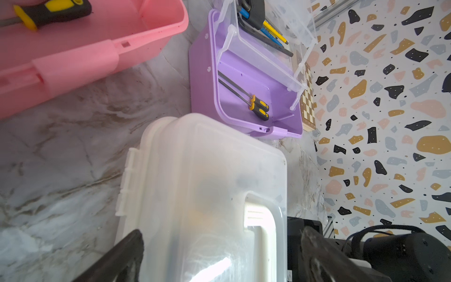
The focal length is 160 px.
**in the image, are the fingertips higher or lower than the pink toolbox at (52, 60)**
In the image, the fingertips appear lower than the pink toolbox at (52, 60).

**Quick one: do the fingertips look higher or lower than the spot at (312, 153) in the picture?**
The fingertips are lower in the picture.

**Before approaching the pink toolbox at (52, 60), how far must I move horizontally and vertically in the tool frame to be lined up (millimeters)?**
It's 103 mm left and 89 mm up in the gripper's frame.

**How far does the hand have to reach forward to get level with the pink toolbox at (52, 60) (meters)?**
That'd be 0.045 m.

